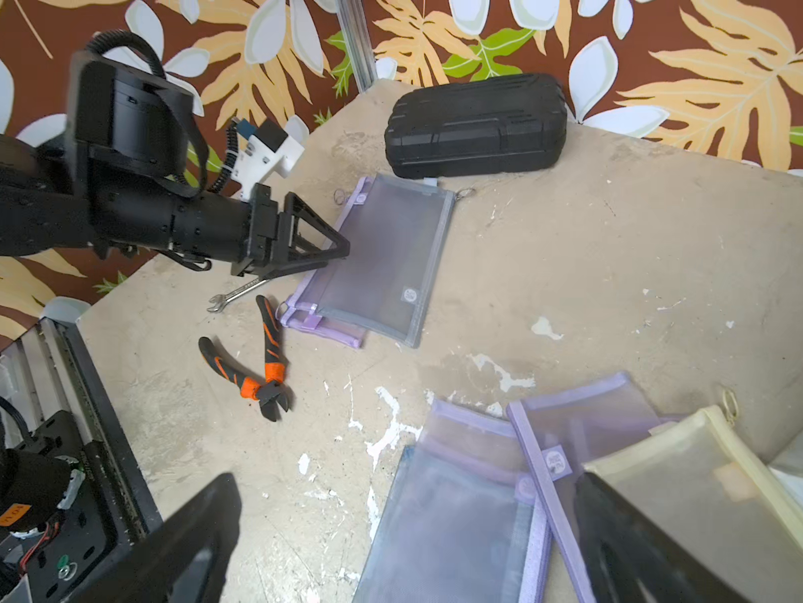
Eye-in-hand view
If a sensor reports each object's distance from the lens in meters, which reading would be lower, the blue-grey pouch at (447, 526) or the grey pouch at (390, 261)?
the blue-grey pouch
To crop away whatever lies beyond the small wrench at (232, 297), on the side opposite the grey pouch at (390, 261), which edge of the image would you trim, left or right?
left
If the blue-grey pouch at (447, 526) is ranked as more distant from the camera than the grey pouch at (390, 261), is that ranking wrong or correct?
wrong
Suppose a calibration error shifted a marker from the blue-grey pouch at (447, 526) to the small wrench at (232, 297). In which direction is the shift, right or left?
left
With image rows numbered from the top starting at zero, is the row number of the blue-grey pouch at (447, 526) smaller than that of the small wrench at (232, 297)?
no
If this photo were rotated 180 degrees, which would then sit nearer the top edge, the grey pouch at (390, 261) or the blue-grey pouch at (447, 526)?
the blue-grey pouch
